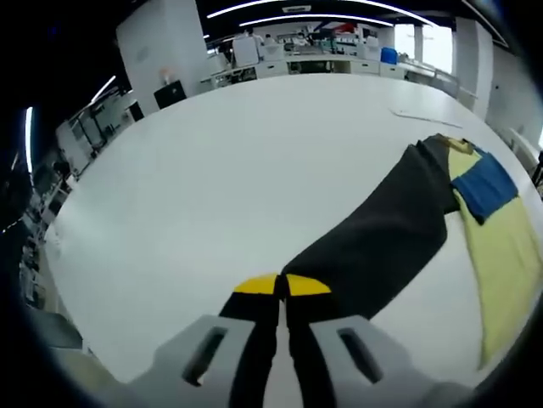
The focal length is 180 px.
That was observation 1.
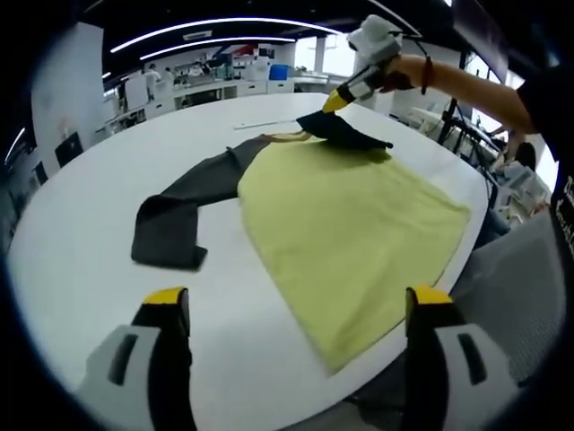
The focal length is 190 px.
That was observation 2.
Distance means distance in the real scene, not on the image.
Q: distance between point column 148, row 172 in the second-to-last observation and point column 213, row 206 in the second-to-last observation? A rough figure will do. 10 inches.
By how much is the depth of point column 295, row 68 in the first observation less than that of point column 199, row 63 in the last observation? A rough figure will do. 44 inches.
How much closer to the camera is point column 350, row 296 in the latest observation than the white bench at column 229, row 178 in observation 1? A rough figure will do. 4 inches.
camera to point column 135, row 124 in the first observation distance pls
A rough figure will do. 37 inches.
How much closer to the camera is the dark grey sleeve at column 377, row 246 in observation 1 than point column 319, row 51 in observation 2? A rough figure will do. 162 inches.
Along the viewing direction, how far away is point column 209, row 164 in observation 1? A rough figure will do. 12 inches.
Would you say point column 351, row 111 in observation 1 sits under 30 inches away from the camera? Yes.
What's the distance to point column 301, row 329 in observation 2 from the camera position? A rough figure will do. 6 inches.
